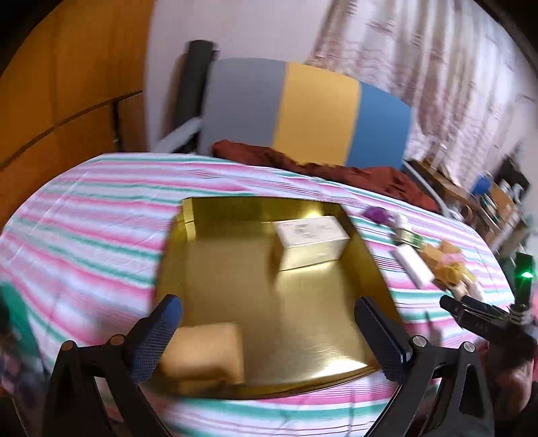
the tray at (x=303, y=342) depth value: 22.3 cm
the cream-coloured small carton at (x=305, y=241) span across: 6.8 cm
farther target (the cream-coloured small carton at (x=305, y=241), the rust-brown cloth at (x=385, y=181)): the rust-brown cloth
